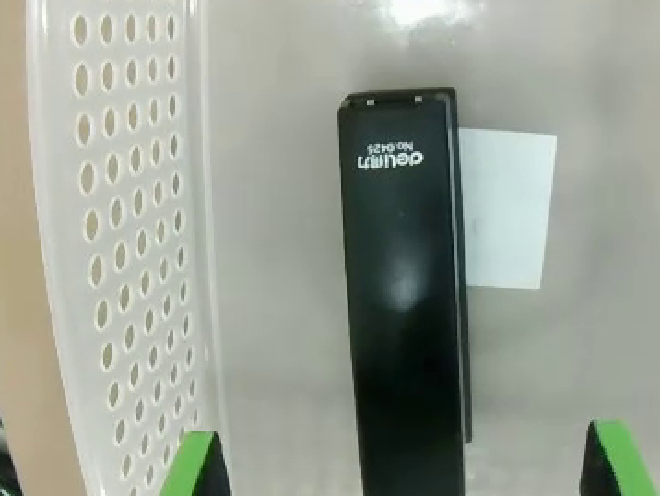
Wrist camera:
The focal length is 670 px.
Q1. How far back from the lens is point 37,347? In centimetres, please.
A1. 25.3

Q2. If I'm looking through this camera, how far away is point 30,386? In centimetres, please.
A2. 26.0

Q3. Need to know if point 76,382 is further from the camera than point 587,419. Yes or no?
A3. no

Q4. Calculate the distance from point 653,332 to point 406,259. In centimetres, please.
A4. 10.0

